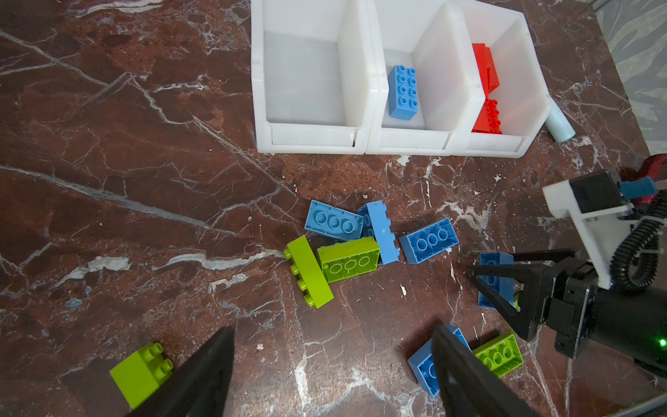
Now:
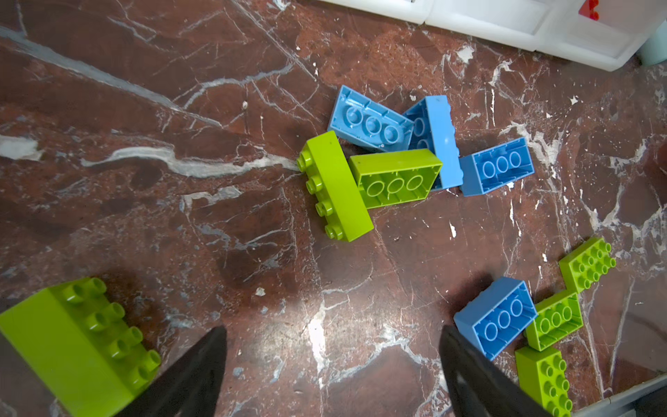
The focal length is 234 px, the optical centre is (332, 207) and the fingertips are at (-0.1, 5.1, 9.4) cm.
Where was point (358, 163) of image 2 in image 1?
[321, 254]
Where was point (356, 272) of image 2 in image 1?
[328, 328]
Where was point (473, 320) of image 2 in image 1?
[419, 362]
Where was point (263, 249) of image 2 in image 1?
[262, 315]
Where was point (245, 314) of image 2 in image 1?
[250, 364]
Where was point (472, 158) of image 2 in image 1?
[407, 238]
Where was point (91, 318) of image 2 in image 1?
[158, 370]
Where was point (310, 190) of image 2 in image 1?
[292, 272]
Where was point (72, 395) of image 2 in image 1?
out of view
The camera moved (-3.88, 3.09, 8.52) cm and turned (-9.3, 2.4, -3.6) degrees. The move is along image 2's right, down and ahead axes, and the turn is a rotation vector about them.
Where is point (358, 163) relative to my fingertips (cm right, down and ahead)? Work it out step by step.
In image 1: (321, 254)
Lens distortion: small, but non-square pixels can throw off triangulation
Estimated depth ≈ 15.1 cm
Right of the camera ≈ 1.7 cm
Down from the camera ≈ -2.6 cm
From the fingertips = (right, down, depth) − fingertips = (1.7, -2.6, 15.1) − (-0.1, 5.1, 9.4) = (1.8, -7.7, 5.7) cm
Would closing now pinch that exact spot? no
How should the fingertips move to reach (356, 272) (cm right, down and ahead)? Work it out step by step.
In image 1: (328, 328)
Lens distortion: small
With the camera's turn undone = (328, 328) rotated by (9.3, -2.4, 3.6) degrees = (313, 283)
Parallax in x = 313 − 356 = -43 px
Pixels from centre = 313 − 332 = -19 px
Depth = (focal length × move right − pixels from centre × move ahead) ÷ parallax = (234 × (-3.88) − (-19) × 8.52) ÷ (-43) = (-907.92 − (-161.88)) ÷ (-43) = -746.04 ÷ (-43) = 17.3 cm
Right of the camera ≈ 1.8 cm
Down from the camera ≈ 4.5 cm
From the fingertips = (right, down, depth) − fingertips = (1.8, 4.5, 17.3) − (-0.1, 5.1, 9.4) = (1.9, -0.6, 7.9) cm
Would closing now pinch that exact spot? no
